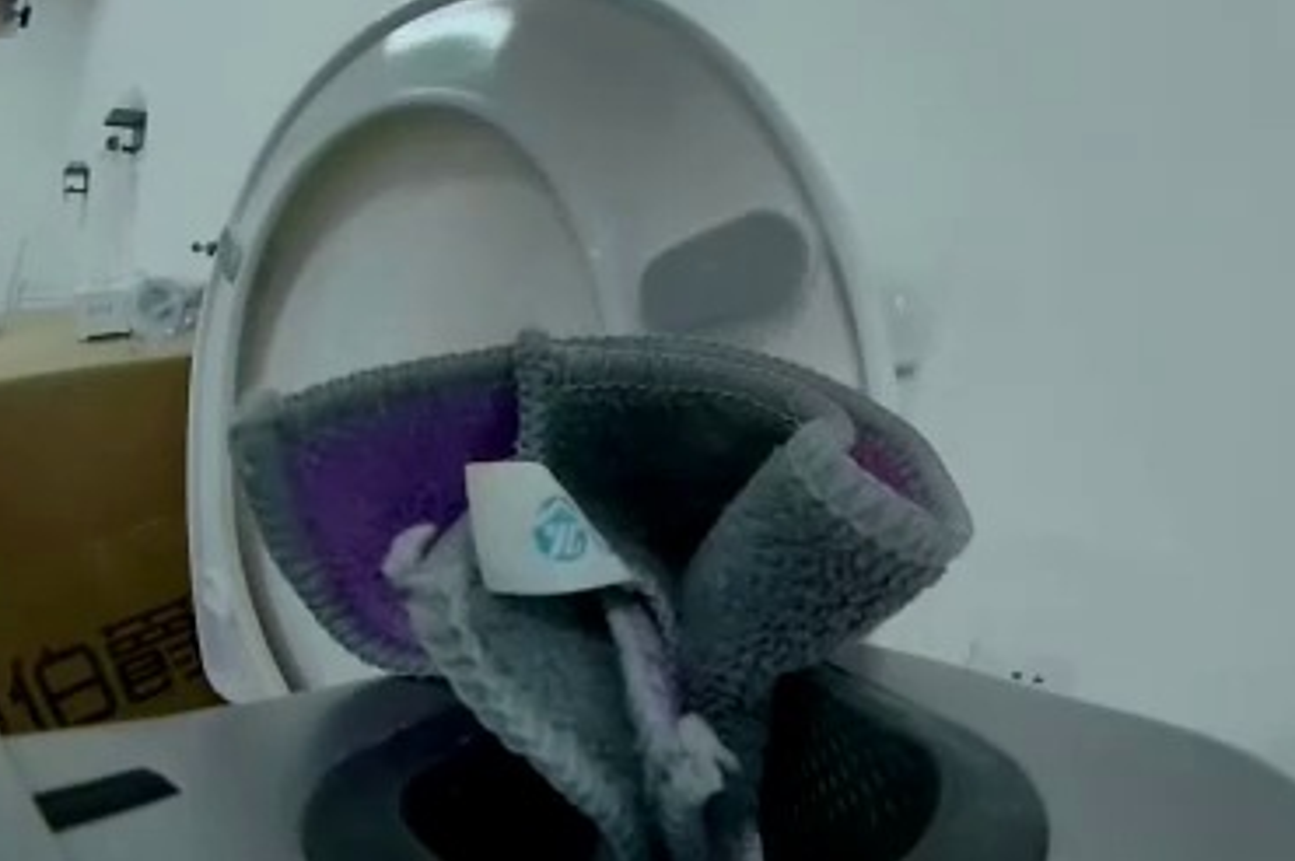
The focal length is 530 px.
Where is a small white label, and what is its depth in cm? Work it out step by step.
Position in the image: (537, 544)
Opposite edges: (547, 470), (547, 593)
Size in the image = 593 - 470 = 123 px
Real size: about 1.6 cm
Distance = focal length * real size / size in the image = 530 * 1.6 / 123 = 6.9 cm
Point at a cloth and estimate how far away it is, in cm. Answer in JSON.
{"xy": [638, 673], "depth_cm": 6.9}
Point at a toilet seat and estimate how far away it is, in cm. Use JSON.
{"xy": [530, 152], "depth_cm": 14.5}
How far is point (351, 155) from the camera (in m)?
0.183
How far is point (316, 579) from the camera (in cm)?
6.5
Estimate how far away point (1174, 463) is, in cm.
24.9
